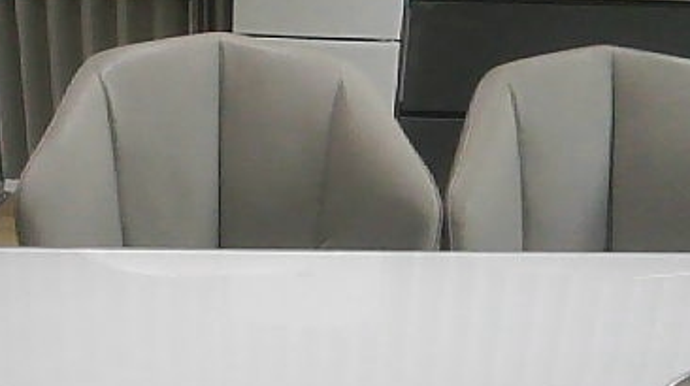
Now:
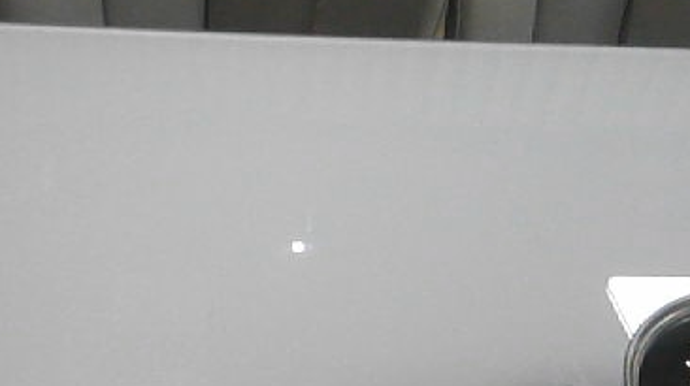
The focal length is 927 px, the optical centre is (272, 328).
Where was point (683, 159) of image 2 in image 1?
[685, 327]
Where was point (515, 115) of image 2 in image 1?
[516, 299]
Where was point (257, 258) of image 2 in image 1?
out of view
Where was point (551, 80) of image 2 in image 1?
[546, 275]
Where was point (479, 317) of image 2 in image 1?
out of view
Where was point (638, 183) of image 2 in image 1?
[645, 345]
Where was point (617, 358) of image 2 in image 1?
out of view
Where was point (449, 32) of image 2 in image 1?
hidden
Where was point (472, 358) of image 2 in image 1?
out of view
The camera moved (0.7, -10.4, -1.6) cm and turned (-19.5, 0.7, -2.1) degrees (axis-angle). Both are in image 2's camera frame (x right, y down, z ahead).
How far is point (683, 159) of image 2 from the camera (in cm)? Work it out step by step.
Match in image 1: (685, 327)
Lens distortion: small
Corrected for the turn = (685, 327) rotated by (19.5, -0.7, 2.1) degrees = (701, 16)
Shift in y = 16 - 159 = -143 px
Pixels from centre = 16 - 328 = -312 px
Depth = (focal length * move down - pixels from centre * move ahead) / shift = (927 * (-10.4) - (-312) * (-1.6)) / (-143) = (-9640.8 - 499.2) / (-143) = -10140 / (-143) = 70.9 cm
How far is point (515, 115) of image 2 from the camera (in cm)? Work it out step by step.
Match in image 1: (516, 299)
Lens distortion: small
Corrected for the turn = (516, 299) rotated by (19.5, -0.7, 2.1) degrees = (528, -23)
Shift in y = -23 - 115 = -138 px
Pixels from centre = -23 - 328 = -351 px
Depth = (focal length * move down - pixels from centre * move ahead) / shift = (927 * (-10.4) - (-351) * (-1.6)) / (-138) = (-9640.8 - 561.6) / (-138) = -10202.4 / (-138) = 73.9 cm
